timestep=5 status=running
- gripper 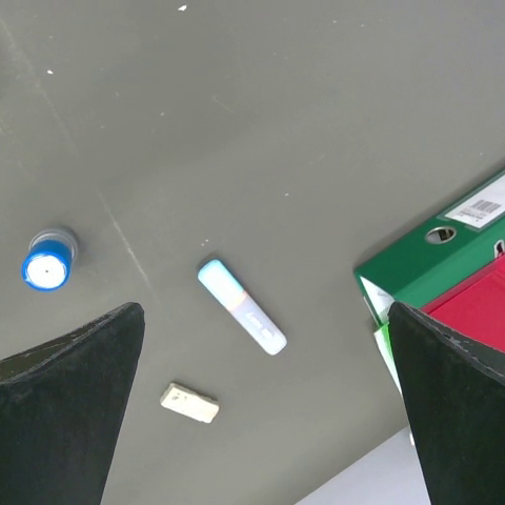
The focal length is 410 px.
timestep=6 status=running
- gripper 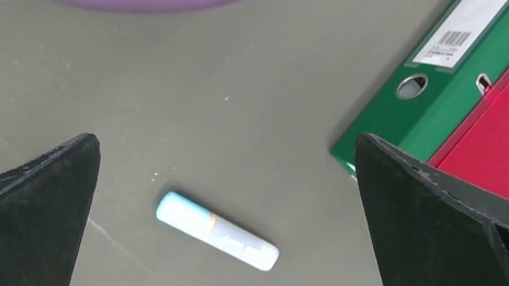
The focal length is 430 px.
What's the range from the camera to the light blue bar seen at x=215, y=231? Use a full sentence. As far as I can tell, the light blue bar seen at x=215, y=231 is 35.3 cm from the camera.
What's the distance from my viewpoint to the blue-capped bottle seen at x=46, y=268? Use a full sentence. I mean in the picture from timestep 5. The blue-capped bottle seen at x=46, y=268 lies at roughly 26.0 cm from the camera.
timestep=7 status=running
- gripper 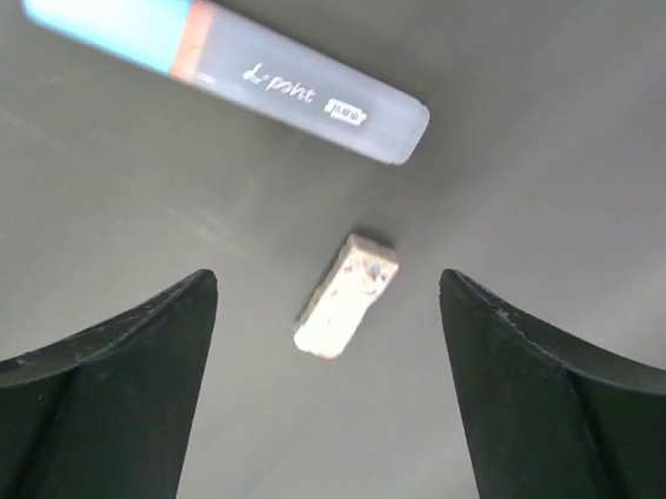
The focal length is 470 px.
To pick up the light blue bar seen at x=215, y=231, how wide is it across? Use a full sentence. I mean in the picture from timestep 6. The breadth of the light blue bar seen at x=215, y=231 is about 2.4 cm.
